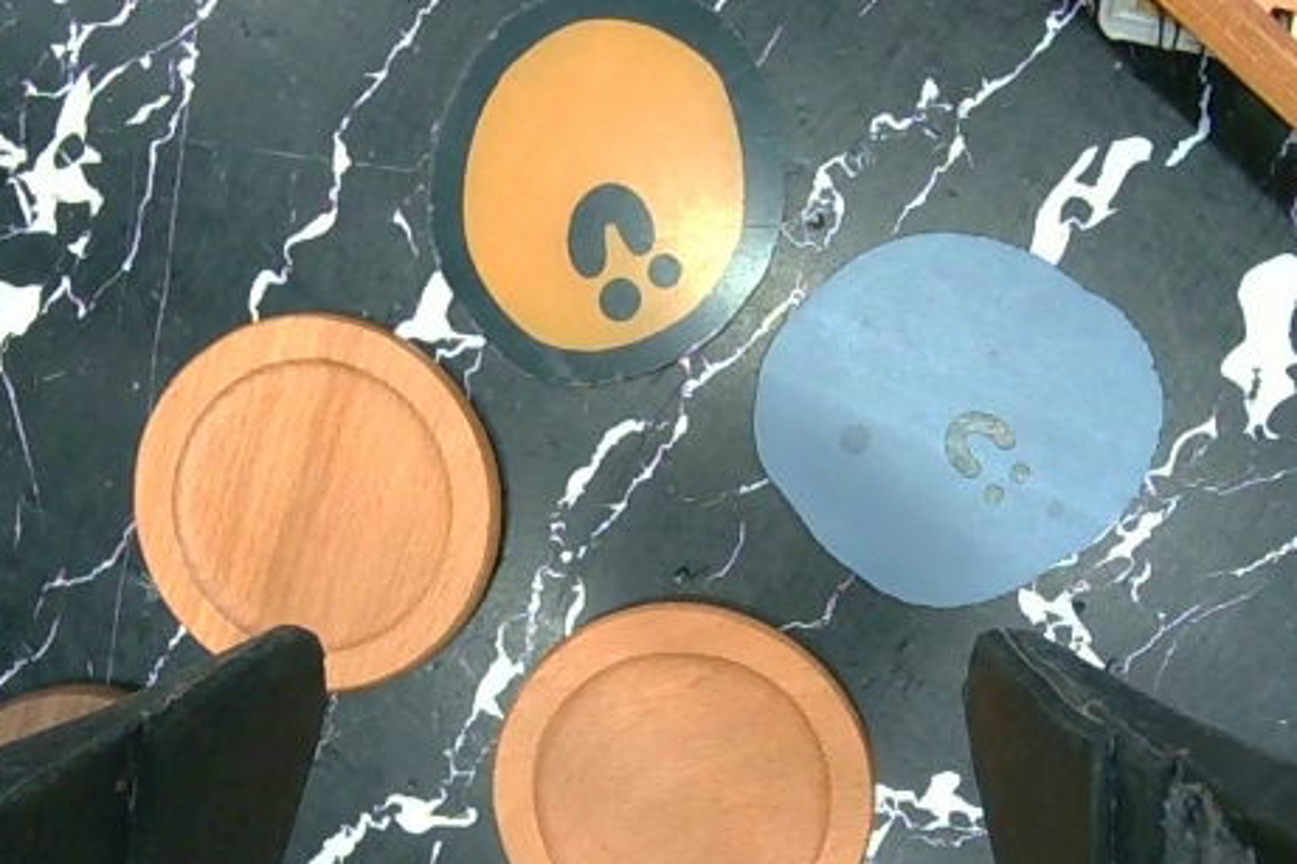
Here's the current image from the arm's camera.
**teleop here, will the grey-blue coaster @ 960,412 fit between the pads at 5 centimeters open? (yes/no)**
no

**What depth does the camera see the orange-brown coaster @ 685,786 at? A rough figure will do.**
26 centimeters

**Find the distance between the grey-blue coaster @ 960,412 and the camera. A rough figure will do.**
25 centimeters

